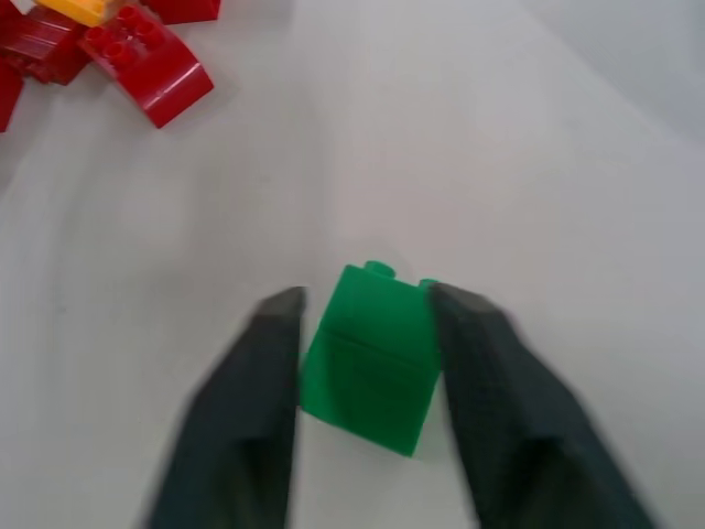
<question>i need the depth for the surface at <242, 184>
(Unit: mm)</question>
<answer>157 millimetres.</answer>
<question>i need the depth for the green block near <372, 359>
(Unit: mm)</question>
<answer>98 millimetres.</answer>
<question>i need the depth for the surface at <73, 324>
(Unit: mm)</question>
<answer>144 millimetres.</answer>
<question>i need the depth for the surface at <108, 95>
(Unit: mm)</question>
<answer>177 millimetres.</answer>
<question>i need the depth for the surface at <250, 262>
(Unit: mm)</question>
<answer>145 millimetres.</answer>
<question>i need the depth for the surface at <426, 407>
(Unit: mm)</question>
<answer>97 millimetres.</answer>
<question>Quick one: depth of the surface at <121, 160>? (Unit: mm)</question>
<answer>165 millimetres.</answer>
